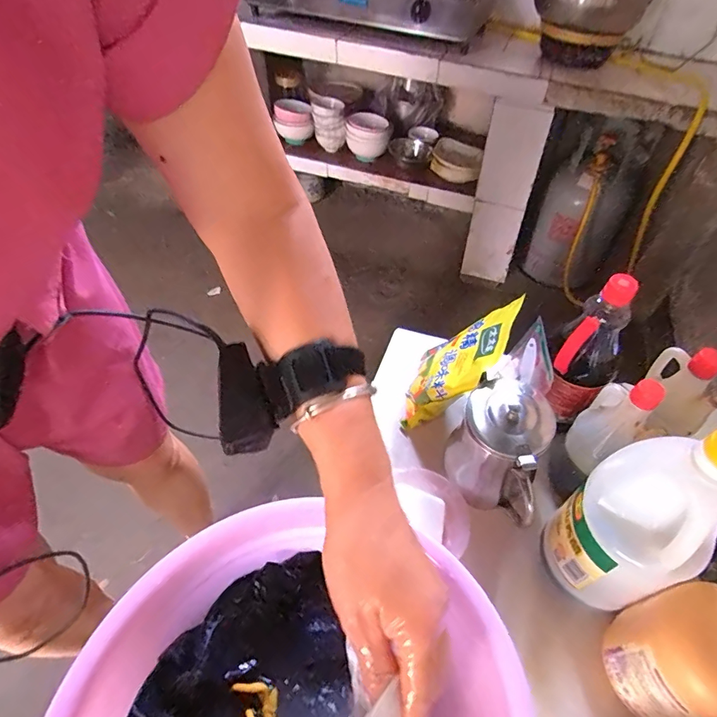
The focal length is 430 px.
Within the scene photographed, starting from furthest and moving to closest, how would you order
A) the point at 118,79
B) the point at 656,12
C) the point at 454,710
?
the point at 656,12, the point at 454,710, the point at 118,79

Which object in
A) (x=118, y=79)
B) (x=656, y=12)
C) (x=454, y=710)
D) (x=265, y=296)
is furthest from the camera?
(x=656, y=12)

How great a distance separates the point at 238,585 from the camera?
43.0cm

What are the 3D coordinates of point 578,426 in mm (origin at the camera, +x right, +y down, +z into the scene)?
(275, 85, 517)

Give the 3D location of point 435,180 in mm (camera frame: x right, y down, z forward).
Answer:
(267, -603, 1451)

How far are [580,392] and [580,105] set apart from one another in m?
0.89

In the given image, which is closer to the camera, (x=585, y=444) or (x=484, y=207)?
(x=585, y=444)

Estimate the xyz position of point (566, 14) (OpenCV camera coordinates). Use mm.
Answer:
(553, -912, 1098)

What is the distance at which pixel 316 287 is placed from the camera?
11.97 inches

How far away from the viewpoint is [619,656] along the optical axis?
1.354ft

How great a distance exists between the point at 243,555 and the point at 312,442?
210mm

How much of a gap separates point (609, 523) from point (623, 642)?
4.94 inches

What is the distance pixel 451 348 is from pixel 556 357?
0.14 metres

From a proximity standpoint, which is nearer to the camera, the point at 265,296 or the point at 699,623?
the point at 265,296

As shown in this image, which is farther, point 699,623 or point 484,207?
point 484,207

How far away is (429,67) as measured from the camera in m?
1.18

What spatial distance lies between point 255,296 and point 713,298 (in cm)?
151.3

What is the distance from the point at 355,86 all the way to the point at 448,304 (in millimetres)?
902

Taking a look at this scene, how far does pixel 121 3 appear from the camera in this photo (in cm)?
17.9

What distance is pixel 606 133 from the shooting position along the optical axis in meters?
1.27

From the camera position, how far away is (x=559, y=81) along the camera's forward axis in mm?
1056

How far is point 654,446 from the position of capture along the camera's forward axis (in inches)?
14.64

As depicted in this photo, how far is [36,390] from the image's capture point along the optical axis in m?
0.48
